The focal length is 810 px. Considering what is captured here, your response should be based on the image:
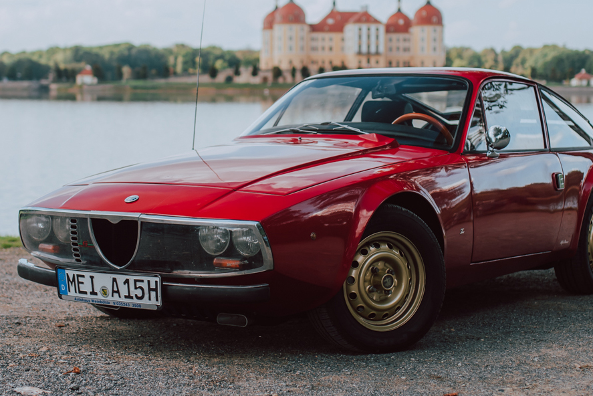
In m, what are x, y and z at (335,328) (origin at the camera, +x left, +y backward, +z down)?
(-0.18, -3.84, 0.62)

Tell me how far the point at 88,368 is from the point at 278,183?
1192 millimetres

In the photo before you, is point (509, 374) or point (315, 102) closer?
point (509, 374)

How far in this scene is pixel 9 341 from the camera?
14.0 feet

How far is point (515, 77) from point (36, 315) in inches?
138

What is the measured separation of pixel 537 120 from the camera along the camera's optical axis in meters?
5.48

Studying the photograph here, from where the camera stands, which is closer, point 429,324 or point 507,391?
point 507,391

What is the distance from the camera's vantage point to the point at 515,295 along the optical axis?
19.1 ft

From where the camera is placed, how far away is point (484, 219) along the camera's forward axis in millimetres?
4594

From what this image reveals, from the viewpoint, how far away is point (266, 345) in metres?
4.23

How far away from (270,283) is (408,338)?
885 mm

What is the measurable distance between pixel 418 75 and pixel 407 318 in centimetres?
174

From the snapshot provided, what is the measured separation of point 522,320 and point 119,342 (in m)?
2.37

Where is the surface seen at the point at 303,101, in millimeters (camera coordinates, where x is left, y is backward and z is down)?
(-50, -5450, -649)

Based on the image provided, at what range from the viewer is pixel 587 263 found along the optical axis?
566 centimetres

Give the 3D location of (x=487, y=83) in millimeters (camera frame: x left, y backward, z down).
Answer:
(-1216, -5142, -732)

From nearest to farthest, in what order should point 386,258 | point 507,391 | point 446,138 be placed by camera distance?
point 507,391 < point 386,258 < point 446,138

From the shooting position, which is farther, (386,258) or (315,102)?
(315,102)

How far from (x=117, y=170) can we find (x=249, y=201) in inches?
46.9

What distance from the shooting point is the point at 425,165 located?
428 centimetres

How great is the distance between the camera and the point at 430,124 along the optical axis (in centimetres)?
486

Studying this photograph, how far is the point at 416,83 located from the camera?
16.8 feet

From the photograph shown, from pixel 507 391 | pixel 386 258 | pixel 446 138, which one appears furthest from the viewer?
pixel 446 138
